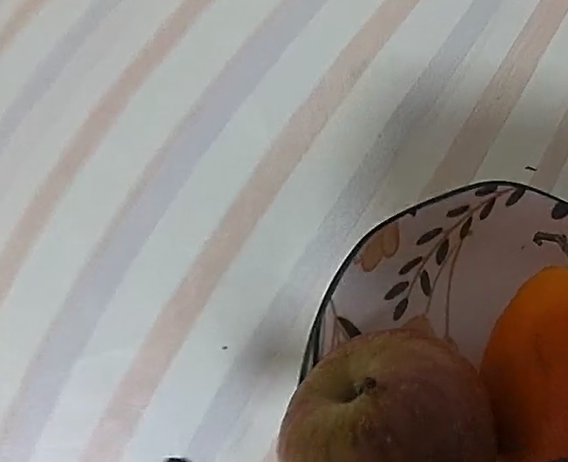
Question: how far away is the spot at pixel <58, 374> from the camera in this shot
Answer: 0.20 meters

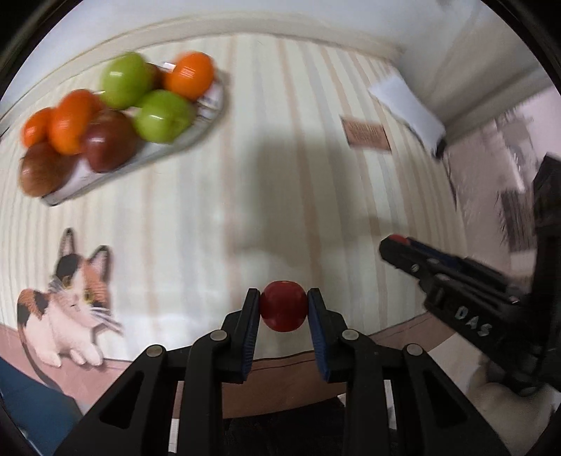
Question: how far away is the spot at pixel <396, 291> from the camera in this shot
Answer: 0.24 meters

